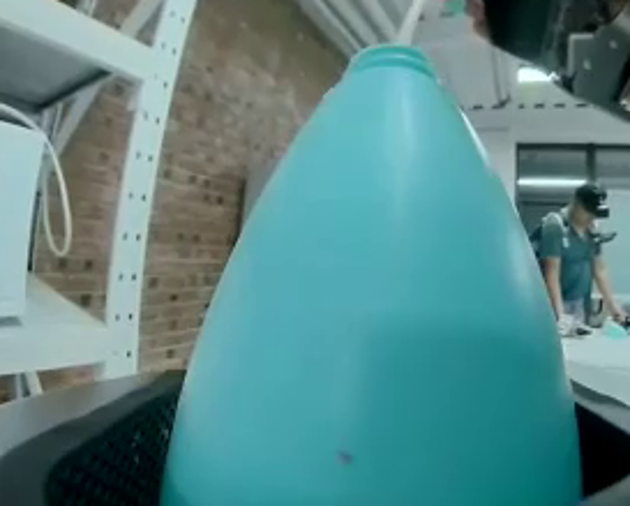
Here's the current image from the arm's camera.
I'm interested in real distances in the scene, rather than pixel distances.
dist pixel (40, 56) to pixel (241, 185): 1164 mm
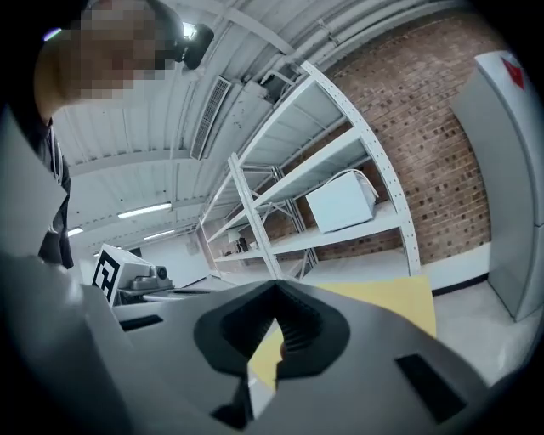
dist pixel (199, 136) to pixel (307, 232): 1868 mm
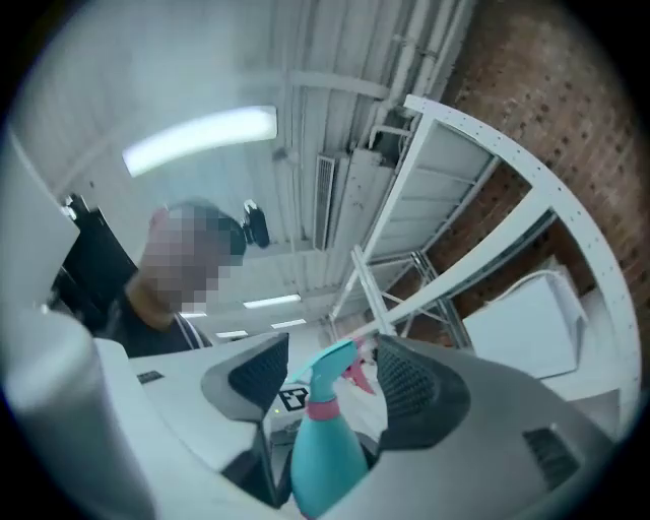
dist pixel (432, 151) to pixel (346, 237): 1601 mm
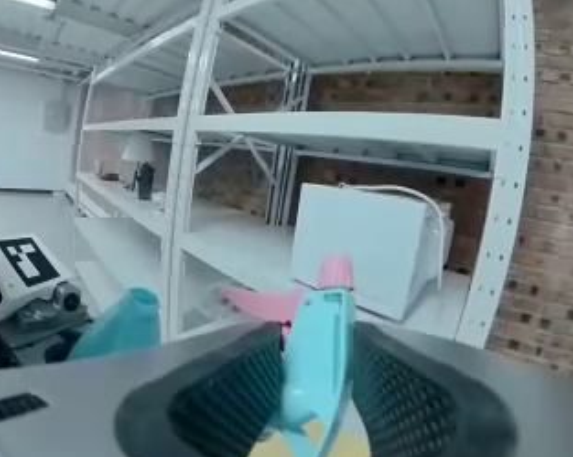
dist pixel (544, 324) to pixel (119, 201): 2118 mm
